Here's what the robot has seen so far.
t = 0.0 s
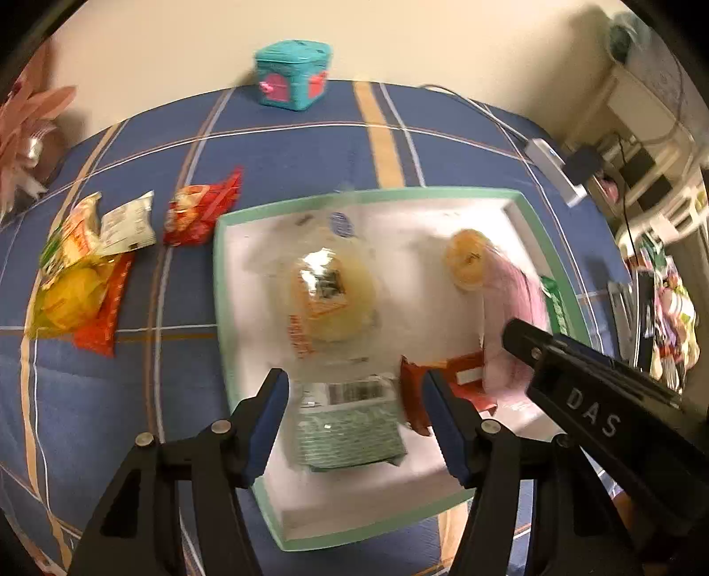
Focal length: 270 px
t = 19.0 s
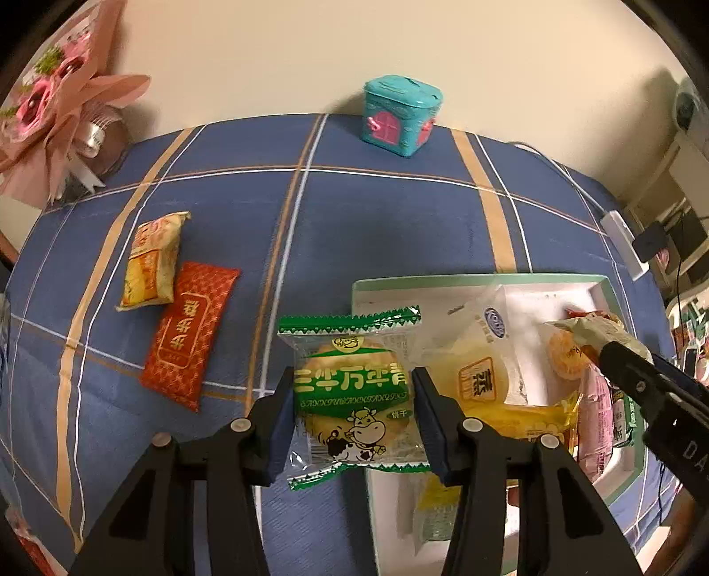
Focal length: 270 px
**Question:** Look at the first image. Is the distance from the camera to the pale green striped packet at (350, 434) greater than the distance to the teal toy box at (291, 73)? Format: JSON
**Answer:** {"value": false}

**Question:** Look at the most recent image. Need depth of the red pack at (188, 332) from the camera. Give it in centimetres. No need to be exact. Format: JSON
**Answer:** {"value_cm": 18}

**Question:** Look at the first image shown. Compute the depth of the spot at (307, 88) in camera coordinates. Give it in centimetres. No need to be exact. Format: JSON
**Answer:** {"value_cm": 25}

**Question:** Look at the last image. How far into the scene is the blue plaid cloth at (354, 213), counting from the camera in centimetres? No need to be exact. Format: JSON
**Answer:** {"value_cm": 24}

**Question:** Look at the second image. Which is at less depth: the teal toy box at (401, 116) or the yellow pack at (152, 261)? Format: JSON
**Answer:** {"value": "yellow pack"}

